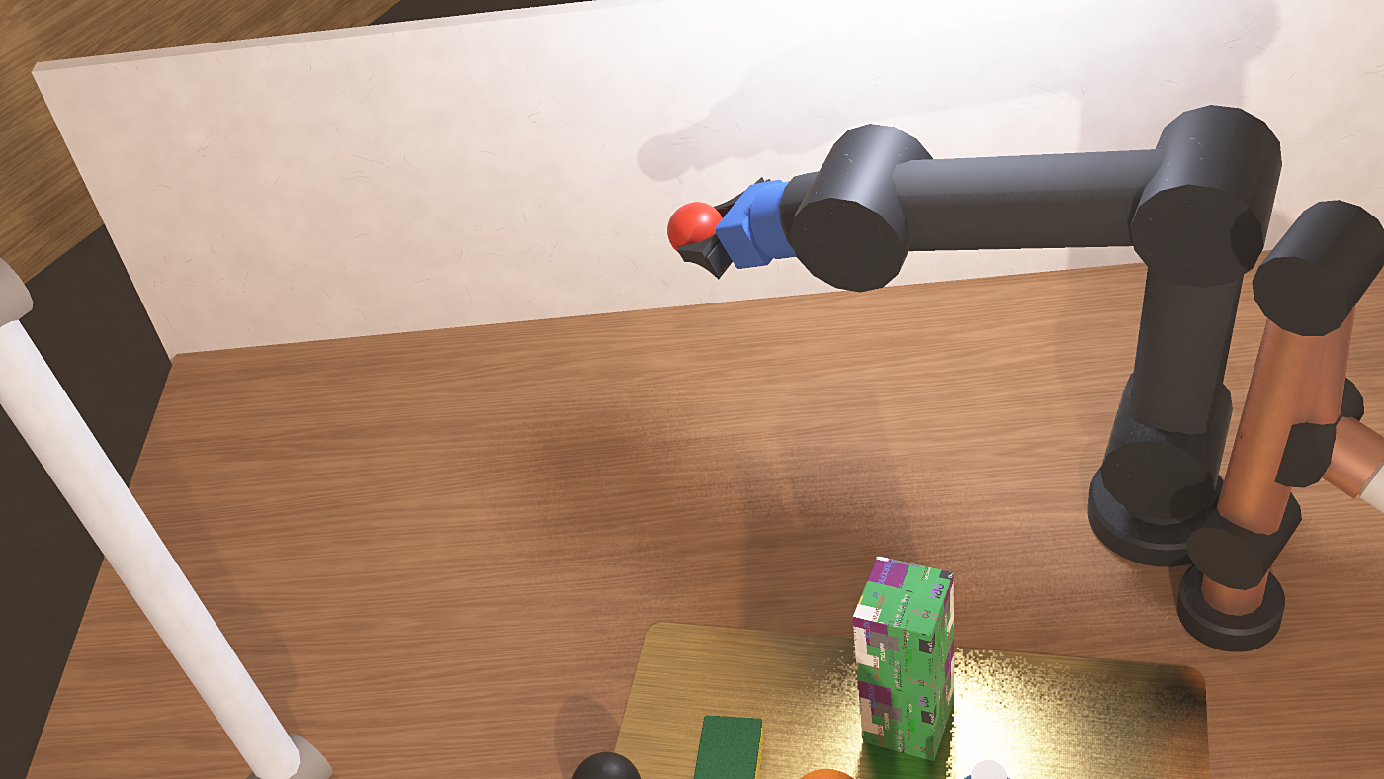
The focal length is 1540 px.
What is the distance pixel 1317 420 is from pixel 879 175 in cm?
43.3

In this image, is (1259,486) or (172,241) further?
(172,241)

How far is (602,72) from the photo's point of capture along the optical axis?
1.738m

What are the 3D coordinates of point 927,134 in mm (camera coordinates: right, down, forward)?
(275, -297, 1797)

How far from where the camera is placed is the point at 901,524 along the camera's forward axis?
1670 millimetres

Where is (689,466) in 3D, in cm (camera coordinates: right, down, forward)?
(-0.3, 8.8, 177.1)

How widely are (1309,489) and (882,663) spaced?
0.568 m

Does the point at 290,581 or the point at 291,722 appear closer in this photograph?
the point at 291,722

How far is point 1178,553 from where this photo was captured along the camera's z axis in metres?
1.566

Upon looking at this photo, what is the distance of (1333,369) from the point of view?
4.126 feet

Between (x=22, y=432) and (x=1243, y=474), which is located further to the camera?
(x=1243, y=474)

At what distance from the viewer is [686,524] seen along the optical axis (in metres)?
1.708

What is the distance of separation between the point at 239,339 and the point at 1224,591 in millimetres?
1252

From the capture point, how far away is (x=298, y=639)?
1657mm

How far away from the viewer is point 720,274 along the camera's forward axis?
154.0cm

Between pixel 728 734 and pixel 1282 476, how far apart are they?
1.829 feet

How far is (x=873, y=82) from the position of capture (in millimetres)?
1748
